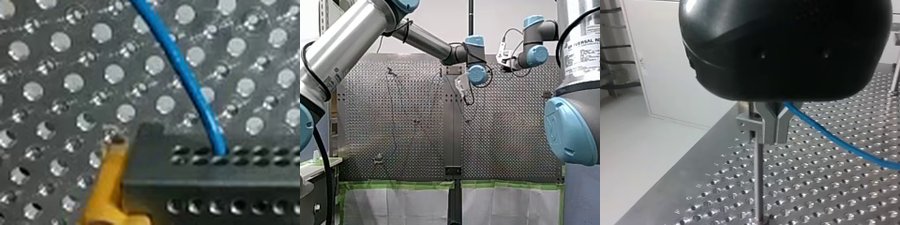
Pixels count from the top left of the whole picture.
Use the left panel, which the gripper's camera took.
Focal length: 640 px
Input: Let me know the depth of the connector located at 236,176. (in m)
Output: approx. 0.116 meters
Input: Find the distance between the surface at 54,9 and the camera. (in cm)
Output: approx. 30.9 centimeters
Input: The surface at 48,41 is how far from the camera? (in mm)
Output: approx. 313 millimeters
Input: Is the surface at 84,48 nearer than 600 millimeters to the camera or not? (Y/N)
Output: Y
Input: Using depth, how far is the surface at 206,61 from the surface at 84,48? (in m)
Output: approx. 0.058 meters
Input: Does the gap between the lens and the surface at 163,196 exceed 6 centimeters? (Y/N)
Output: Y
